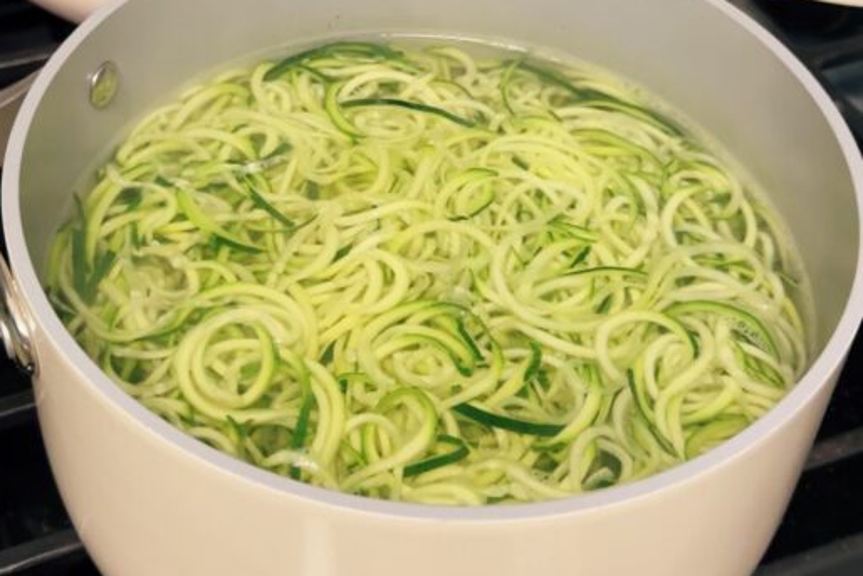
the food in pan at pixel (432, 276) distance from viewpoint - 647 mm
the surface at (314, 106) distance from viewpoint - 697 mm
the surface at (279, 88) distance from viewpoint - 699 mm
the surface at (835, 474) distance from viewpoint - 664 mm
